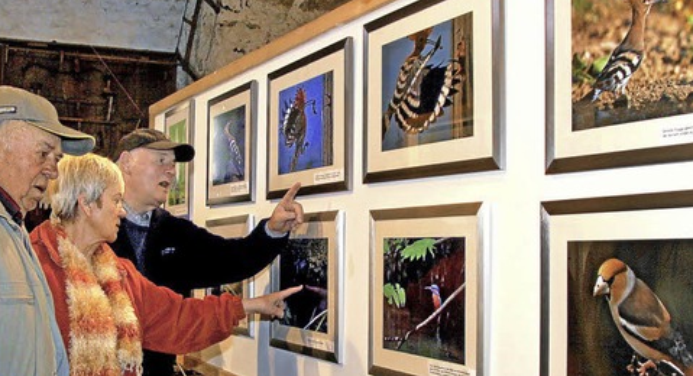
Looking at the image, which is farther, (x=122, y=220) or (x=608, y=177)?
(x=122, y=220)

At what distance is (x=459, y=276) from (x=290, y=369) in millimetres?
1073

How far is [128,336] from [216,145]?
135 cm

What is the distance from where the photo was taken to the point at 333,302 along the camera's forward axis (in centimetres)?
270

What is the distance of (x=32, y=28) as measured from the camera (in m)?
7.28

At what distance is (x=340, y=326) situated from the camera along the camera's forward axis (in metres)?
2.65

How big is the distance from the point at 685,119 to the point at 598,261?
0.33 meters

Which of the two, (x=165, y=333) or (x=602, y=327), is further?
(x=165, y=333)

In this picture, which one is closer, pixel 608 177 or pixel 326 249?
pixel 608 177

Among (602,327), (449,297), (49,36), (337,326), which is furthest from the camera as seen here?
(49,36)

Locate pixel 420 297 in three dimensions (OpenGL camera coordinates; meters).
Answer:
(0.19, -0.29, -2.27)

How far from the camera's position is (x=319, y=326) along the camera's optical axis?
2.79 meters

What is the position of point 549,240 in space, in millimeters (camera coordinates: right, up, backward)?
(427, -112, -1848)

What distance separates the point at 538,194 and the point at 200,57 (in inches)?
208

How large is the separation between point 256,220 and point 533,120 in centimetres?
157

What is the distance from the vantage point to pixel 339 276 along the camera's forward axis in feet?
8.77

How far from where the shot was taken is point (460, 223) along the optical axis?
2.11 metres

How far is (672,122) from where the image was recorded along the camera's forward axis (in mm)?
1603

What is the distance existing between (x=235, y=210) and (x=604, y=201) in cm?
200

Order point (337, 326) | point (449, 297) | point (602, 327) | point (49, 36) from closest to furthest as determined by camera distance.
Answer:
point (602, 327) → point (449, 297) → point (337, 326) → point (49, 36)

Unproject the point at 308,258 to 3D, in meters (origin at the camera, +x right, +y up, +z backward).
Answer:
(-0.13, -0.23, -2.88)

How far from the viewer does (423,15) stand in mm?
2292

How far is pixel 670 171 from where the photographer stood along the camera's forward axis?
1.60 meters
